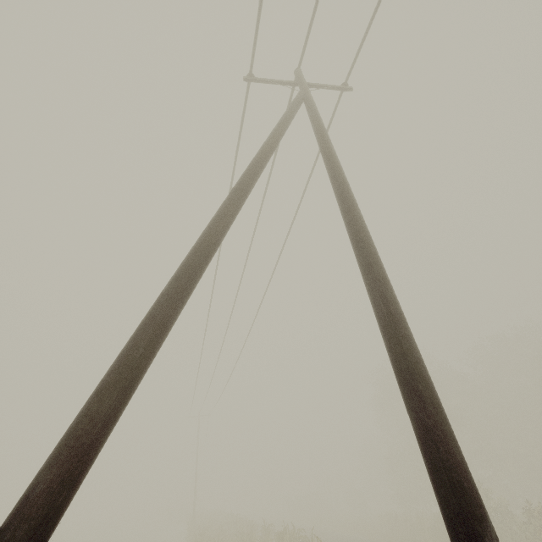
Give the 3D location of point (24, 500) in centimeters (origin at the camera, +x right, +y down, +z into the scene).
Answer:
(-137, 127, 151)

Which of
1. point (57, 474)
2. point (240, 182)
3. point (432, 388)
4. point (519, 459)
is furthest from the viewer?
point (519, 459)

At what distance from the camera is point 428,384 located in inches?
84.1

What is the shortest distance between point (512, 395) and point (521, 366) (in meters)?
4.18

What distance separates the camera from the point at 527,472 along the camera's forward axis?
2923 centimetres

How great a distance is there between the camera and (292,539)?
14.9 meters

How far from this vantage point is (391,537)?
22.7m

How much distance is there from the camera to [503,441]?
30.6 meters

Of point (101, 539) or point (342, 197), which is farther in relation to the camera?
point (101, 539)

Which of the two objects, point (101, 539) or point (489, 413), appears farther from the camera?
point (101, 539)

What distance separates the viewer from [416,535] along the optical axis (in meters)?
21.3

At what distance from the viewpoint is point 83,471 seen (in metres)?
1.67

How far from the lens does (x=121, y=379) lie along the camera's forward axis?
195cm

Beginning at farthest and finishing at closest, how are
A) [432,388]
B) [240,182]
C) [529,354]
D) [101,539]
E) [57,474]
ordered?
[101,539], [529,354], [240,182], [432,388], [57,474]

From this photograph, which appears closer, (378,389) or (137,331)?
(137,331)

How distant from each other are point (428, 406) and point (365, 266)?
143cm
